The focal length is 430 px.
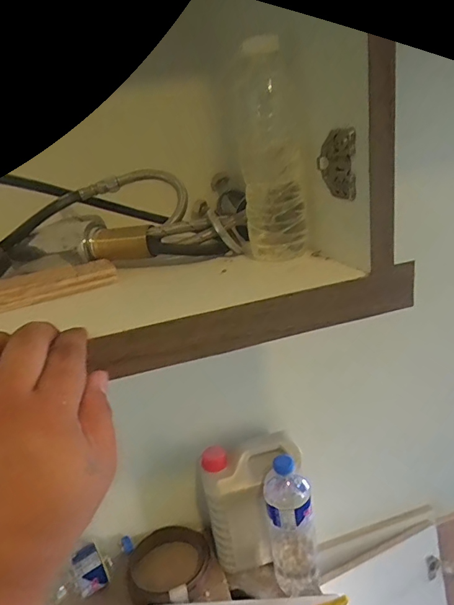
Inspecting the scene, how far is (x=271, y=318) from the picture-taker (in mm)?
329

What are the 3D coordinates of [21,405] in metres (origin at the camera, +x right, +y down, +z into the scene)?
(-0.103, 0.051, 0.216)

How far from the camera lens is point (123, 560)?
2.703 ft

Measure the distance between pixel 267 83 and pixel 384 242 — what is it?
0.540 feet

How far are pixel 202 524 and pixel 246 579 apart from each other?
0.131 meters

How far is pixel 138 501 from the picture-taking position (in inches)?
33.98

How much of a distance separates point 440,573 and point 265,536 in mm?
554

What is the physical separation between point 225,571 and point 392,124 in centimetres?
80.4

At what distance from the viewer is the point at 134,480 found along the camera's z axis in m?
0.866

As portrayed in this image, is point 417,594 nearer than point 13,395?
No

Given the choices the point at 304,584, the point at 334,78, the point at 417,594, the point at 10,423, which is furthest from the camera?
the point at 417,594

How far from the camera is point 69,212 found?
0.589 metres

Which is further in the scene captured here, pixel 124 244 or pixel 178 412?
pixel 178 412

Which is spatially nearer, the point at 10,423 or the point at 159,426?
the point at 10,423

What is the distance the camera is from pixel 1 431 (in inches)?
8.21

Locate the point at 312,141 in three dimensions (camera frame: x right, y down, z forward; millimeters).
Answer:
(78, -146, 392)

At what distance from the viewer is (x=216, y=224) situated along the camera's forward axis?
0.425 meters

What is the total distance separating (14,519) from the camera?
20.1 centimetres

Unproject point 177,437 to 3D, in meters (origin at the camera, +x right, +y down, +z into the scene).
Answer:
(-0.102, 0.275, 0.878)

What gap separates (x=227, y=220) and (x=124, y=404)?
0.560 metres

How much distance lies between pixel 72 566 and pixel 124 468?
0.594ft

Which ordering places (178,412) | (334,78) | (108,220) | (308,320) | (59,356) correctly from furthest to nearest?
(178,412) > (108,220) > (334,78) > (308,320) > (59,356)

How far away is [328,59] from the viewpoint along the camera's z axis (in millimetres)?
391
